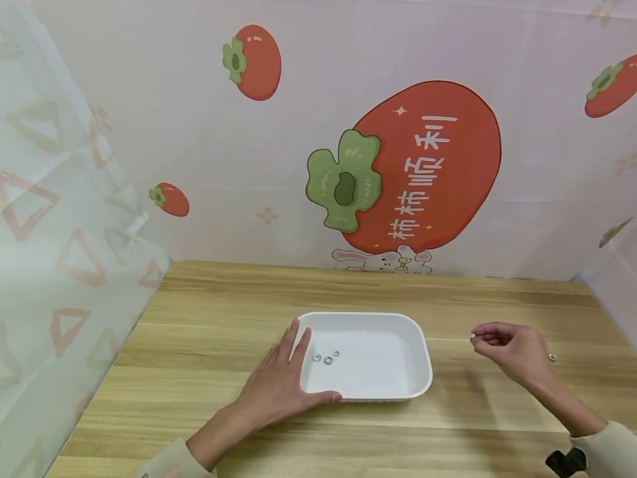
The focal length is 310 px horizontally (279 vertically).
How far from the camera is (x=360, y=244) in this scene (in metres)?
0.67

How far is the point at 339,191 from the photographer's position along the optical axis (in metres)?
0.56

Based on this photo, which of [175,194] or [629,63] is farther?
[175,194]

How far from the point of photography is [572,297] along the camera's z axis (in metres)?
0.69

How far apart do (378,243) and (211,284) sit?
0.39 metres

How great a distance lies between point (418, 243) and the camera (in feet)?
2.18

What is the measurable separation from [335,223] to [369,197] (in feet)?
0.32

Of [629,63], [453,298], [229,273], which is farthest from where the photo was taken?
[229,273]

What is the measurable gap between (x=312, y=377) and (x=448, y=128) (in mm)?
524

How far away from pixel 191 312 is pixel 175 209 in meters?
0.23

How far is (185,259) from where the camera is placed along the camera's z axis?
0.78 metres

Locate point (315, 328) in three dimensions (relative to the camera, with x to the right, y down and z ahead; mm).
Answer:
(-4, 189, 594)

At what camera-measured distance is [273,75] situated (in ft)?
1.35

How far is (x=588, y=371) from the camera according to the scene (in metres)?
0.56

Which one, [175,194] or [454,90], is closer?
[454,90]

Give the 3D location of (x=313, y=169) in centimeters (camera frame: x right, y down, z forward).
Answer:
(-0.7, -13.2, 53.3)

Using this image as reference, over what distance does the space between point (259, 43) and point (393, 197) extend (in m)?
0.33

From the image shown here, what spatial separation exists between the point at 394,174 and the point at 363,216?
4.39 inches

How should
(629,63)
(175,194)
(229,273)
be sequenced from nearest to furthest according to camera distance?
(629,63)
(175,194)
(229,273)

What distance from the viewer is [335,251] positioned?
0.71 m

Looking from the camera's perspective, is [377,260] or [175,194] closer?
[175,194]

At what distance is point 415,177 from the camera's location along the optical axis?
537mm

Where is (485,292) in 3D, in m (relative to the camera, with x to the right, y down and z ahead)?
(0.390, 0.137, 0.699)
